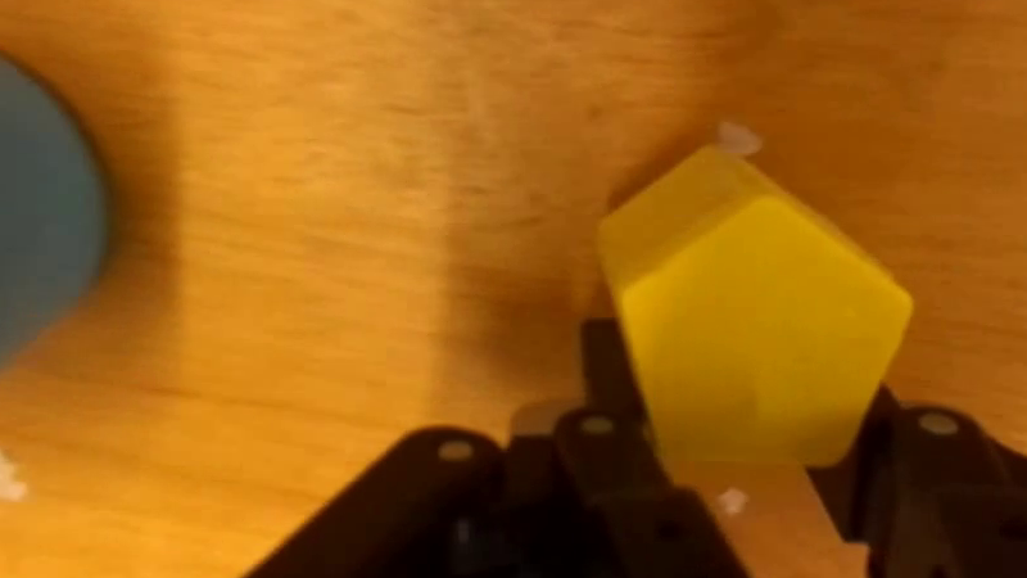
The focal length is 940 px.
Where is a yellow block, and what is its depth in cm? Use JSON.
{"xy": [764, 315], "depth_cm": 13.2}
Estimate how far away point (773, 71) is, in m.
0.165
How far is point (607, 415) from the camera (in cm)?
12.8
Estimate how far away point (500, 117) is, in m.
0.173
